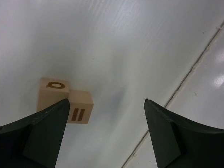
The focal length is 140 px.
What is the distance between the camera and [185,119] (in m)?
0.090

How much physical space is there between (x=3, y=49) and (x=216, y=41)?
282 millimetres

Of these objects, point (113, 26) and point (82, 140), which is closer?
point (113, 26)

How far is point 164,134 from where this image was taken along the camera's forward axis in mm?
95

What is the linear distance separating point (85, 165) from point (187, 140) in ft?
0.792

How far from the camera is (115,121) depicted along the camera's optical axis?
231mm

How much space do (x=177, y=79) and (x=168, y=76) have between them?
0.074 ft

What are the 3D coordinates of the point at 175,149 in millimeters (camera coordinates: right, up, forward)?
(36, -37, 78)

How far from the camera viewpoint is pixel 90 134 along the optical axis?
225 mm

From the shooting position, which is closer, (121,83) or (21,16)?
(21,16)

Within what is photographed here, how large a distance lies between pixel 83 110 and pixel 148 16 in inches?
5.38

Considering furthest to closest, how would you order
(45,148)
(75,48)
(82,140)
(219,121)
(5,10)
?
(219,121)
(82,140)
(75,48)
(5,10)
(45,148)

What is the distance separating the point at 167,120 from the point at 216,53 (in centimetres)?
20.8

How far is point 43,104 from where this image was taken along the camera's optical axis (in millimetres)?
145

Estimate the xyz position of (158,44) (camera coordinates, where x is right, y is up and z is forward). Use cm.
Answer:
(6.3, 5.3, 19.1)

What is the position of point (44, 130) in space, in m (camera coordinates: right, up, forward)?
(-0.047, -0.032, 0.097)

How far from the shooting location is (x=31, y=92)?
165mm

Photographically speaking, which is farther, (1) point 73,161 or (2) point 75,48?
(1) point 73,161

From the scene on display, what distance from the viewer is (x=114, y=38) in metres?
0.168

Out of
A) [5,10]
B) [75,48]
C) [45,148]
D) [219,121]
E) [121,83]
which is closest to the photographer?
[45,148]

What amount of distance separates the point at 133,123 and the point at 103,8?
0.600 ft

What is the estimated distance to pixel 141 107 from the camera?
0.236 metres

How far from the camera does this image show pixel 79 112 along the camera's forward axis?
164 mm
